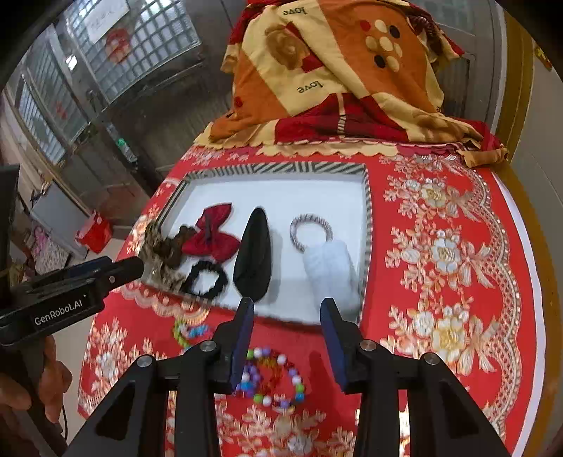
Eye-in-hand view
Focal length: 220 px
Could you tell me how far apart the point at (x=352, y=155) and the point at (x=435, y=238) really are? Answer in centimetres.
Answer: The actual distance between the point at (x=352, y=155) and the point at (x=435, y=238) is close to 21.0 centimetres.
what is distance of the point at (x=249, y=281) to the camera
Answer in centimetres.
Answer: Measured from the camera, the point at (x=249, y=281) is 21.3 centimetres away.
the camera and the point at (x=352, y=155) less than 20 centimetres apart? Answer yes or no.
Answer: No
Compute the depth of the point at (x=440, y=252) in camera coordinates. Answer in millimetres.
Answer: The z-distance from the camera to the point at (x=440, y=252) is 227 millimetres.
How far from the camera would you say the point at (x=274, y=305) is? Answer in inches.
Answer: The distance between the lens and the point at (x=274, y=305) is 9.5 inches.
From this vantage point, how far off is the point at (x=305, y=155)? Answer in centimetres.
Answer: Looking through the camera, the point at (x=305, y=155) is about 37.9 centimetres away.
